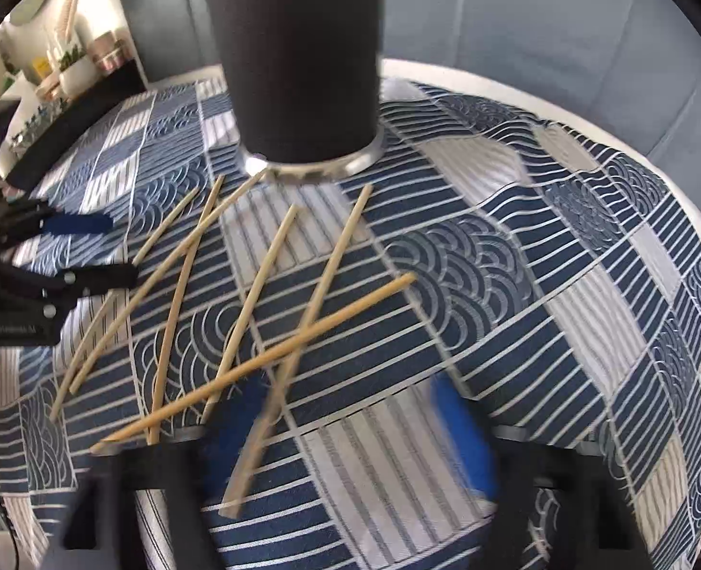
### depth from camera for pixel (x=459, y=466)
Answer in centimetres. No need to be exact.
10 centimetres

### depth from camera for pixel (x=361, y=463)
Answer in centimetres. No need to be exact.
10 centimetres

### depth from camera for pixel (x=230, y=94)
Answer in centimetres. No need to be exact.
15 centimetres

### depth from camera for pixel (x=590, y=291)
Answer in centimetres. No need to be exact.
14 centimetres

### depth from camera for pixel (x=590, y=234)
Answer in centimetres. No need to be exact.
17 centimetres

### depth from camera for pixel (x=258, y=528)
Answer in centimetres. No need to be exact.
9 centimetres

